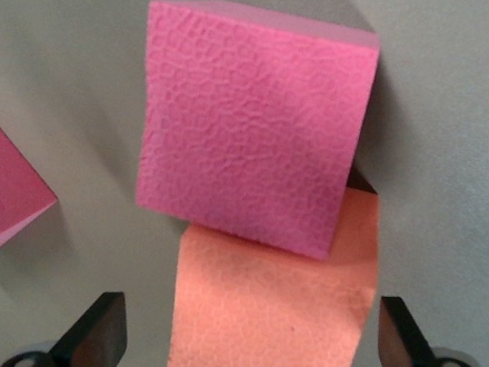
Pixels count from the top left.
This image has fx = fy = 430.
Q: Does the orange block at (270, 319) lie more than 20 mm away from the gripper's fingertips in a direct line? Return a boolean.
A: True
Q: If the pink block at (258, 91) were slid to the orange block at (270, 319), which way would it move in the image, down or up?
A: Down
